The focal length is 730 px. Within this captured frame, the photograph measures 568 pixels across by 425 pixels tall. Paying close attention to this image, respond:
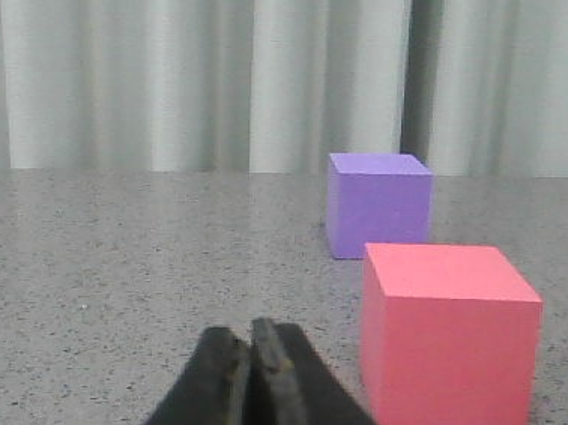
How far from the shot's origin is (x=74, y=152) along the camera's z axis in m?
0.716

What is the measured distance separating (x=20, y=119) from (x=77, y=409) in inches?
17.30

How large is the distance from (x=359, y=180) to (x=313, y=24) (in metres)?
0.268

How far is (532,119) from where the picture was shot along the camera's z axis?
0.732 m

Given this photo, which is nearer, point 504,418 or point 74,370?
point 504,418

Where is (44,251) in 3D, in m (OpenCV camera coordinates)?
(-0.159, 0.026, 0.483)

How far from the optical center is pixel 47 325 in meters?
0.380

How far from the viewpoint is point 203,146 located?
28.59 inches

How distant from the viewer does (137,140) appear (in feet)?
2.347

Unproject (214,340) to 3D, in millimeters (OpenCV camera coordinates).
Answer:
(-11, 19, 112)

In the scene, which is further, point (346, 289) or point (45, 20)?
point (45, 20)

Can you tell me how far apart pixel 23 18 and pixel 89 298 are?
35.0 cm

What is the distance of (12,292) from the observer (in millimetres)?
420

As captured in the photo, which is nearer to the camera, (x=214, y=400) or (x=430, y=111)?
(x=214, y=400)

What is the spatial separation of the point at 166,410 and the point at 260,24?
0.614 meters

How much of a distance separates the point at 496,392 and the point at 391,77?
448 mm

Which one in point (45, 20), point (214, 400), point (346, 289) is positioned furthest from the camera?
point (45, 20)

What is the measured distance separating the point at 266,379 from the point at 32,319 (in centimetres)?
31.7

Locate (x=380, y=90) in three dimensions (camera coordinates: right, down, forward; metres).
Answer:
(0.091, -0.115, 0.702)

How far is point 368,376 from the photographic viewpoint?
12.78 inches

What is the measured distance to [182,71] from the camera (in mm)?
685

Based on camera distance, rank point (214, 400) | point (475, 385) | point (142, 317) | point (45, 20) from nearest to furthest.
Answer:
point (214, 400), point (475, 385), point (142, 317), point (45, 20)

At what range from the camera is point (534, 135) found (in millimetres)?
737
